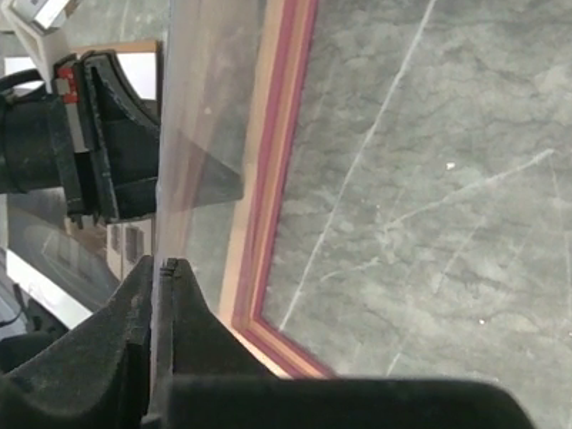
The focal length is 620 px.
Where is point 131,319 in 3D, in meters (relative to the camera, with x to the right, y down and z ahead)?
(-0.025, 0.017, 0.098)

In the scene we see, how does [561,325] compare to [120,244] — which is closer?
[561,325]

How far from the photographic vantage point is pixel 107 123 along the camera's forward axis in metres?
0.351

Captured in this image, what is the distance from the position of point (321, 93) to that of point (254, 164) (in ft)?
0.204

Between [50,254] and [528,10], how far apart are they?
58.6cm

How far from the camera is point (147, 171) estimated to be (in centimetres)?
36.8

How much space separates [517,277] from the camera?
288 mm

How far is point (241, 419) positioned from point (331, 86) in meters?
0.336

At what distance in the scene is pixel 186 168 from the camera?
408 mm

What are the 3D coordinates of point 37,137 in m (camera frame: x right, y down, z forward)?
(-0.143, -0.044, 0.339)

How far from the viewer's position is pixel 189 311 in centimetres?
10.4

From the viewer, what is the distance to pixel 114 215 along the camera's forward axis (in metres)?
0.365

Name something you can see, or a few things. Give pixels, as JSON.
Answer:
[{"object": "clear pane", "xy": [214, 23]}]

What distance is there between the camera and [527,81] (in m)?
0.276

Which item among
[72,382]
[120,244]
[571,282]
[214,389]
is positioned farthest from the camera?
[120,244]

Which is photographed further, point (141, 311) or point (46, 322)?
point (46, 322)

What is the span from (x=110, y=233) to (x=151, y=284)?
47.9cm

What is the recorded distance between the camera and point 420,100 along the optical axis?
0.315 metres
